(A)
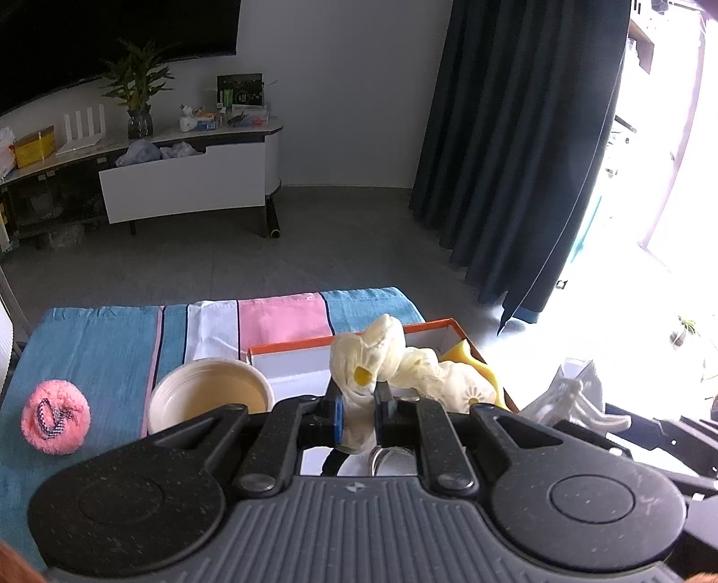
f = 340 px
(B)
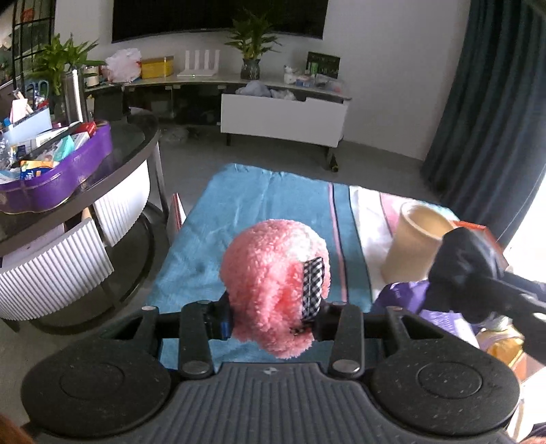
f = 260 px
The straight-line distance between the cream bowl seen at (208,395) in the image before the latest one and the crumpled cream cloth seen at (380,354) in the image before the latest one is 167 millimetres.
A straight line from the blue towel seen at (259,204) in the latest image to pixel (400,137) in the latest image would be 1582 millimetres long.
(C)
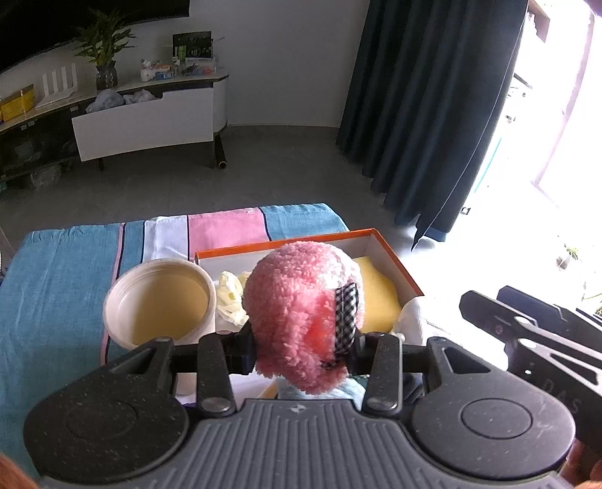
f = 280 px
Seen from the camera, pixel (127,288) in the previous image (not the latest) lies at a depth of 688 millimetres.
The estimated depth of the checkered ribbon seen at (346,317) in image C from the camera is 103 millimetres.
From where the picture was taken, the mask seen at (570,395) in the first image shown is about 162 millimetres away.
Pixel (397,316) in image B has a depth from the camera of 84 millimetres.
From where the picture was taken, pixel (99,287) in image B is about 657 millimetres away.
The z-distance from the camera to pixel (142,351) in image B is 62 millimetres.
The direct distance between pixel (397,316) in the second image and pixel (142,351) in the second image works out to 88 millimetres.
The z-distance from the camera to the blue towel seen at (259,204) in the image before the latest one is 447 millimetres.
